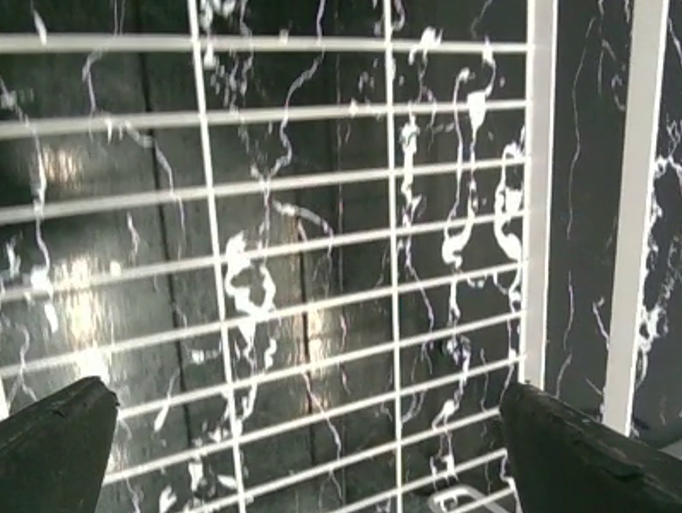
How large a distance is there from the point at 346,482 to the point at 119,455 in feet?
0.440

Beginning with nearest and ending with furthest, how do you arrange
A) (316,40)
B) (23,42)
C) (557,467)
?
(557,467)
(23,42)
(316,40)

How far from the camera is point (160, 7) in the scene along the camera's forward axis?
273mm

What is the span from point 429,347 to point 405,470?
0.077 m

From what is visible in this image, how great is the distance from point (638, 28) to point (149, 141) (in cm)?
20.5

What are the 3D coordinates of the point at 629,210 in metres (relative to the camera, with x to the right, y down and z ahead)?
(0.125, -0.020, 0.295)

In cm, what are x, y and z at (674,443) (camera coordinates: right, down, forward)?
(28.2, 15.9, 56.1)

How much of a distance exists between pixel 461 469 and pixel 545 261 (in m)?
0.156

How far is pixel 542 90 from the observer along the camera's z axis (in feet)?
1.064

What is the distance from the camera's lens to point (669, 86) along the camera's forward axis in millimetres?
461

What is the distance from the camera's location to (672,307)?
1.686ft

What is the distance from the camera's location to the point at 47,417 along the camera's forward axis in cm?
10.9

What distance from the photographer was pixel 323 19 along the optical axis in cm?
31.4

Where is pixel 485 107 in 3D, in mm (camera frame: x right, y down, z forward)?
(79, -81, 376)

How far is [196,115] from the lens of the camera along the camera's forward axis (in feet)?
0.943

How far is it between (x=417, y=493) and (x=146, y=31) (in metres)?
0.296

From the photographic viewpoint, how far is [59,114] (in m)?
0.259

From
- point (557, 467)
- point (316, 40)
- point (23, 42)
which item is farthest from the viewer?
point (316, 40)

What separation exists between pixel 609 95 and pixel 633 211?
0.163 m

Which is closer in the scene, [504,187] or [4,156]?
[4,156]

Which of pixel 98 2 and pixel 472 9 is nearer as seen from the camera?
pixel 98 2

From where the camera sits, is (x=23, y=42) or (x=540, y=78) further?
(x=540, y=78)

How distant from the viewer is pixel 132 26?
269 mm
